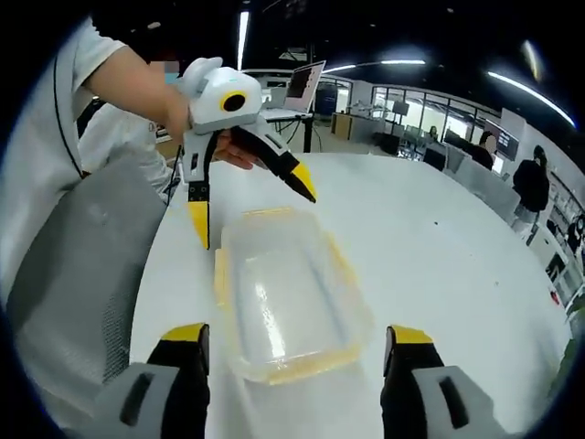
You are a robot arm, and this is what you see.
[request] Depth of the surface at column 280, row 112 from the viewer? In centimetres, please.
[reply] 70.1 centimeters
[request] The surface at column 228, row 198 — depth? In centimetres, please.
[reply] 40.2 centimeters
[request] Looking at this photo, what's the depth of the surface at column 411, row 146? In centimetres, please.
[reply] 415.8 centimeters
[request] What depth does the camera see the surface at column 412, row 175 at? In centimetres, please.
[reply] 62.4 centimeters
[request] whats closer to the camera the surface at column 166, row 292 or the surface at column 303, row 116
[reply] the surface at column 166, row 292
